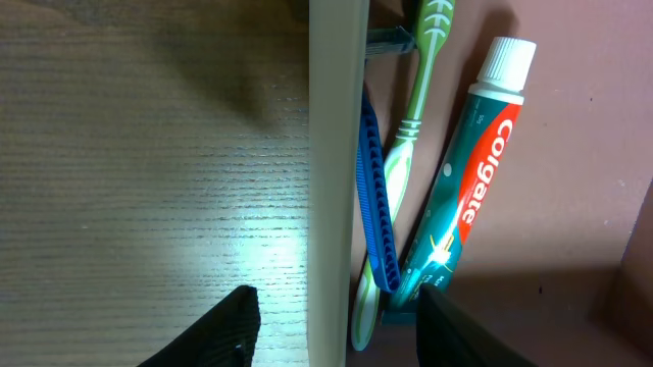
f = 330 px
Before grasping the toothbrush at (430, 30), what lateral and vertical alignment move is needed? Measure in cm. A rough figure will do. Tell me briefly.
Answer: 4 cm right and 7 cm up, then it's aligned.
